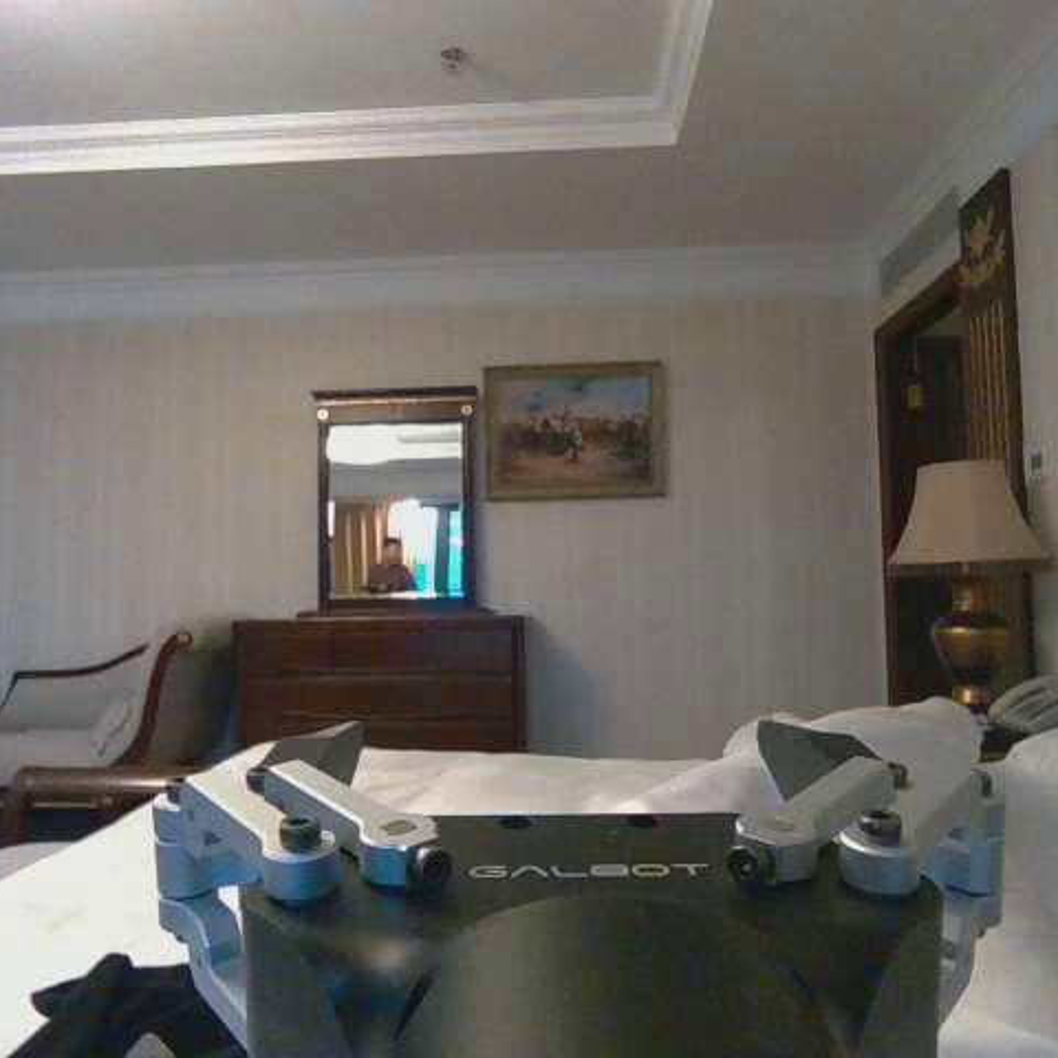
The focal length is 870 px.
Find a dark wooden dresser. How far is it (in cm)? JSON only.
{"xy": [435, 682], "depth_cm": 329.6}
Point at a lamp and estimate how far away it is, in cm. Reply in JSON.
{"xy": [968, 534], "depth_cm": 233.6}
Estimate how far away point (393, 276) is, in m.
3.90
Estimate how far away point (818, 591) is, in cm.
371.9
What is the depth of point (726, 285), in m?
3.83
